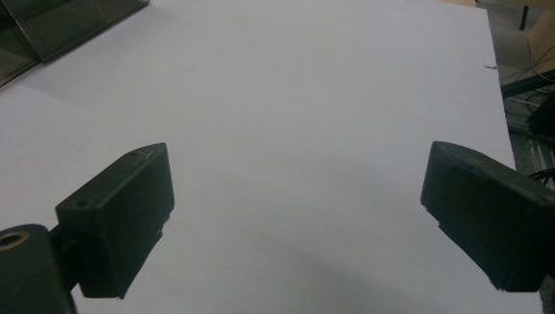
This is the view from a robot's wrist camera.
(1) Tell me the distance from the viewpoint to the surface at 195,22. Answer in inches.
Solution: The depth is 11.6 inches.
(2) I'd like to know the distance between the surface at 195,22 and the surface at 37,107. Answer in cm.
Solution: That's roughly 16.3 centimeters.
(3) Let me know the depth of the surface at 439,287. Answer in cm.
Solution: 13.5 centimeters.
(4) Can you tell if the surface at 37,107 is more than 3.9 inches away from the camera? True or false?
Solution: True.
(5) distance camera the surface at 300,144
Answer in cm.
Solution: It's 19.0 centimeters away.
